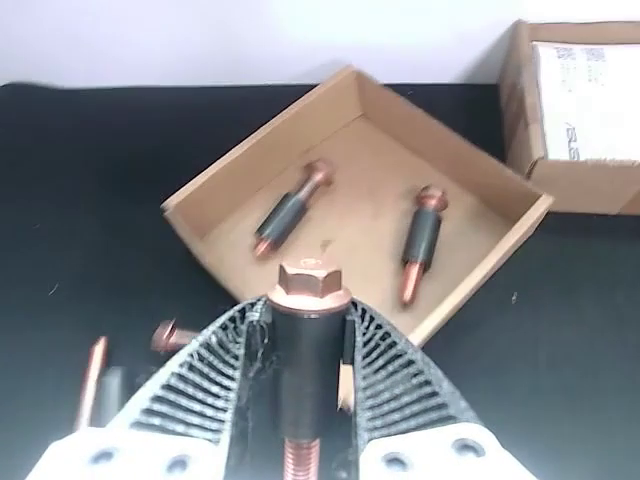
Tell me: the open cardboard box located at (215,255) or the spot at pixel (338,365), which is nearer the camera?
the spot at pixel (338,365)

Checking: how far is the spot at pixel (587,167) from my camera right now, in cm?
23.6 cm

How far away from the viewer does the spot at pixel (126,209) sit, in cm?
31.2 cm

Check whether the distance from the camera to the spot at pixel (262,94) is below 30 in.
yes

